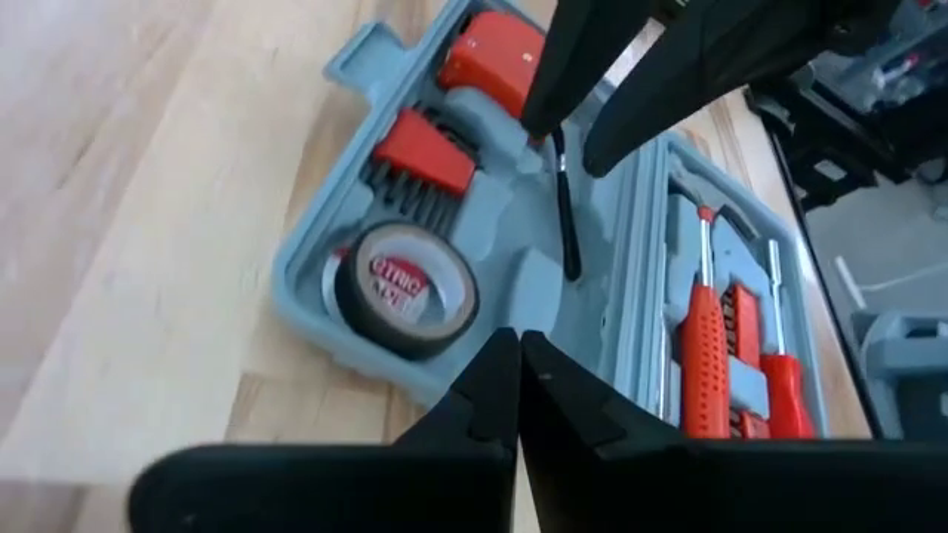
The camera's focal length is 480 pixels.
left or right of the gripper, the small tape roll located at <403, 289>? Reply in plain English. To grasp the small tape roll located at <403, 289>, the jaws have to slide left.
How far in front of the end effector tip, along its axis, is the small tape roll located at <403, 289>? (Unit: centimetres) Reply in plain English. Depth-wise, along the approach, the small tape roll located at <403, 289> lies in front of the fingers by 5.1 cm.
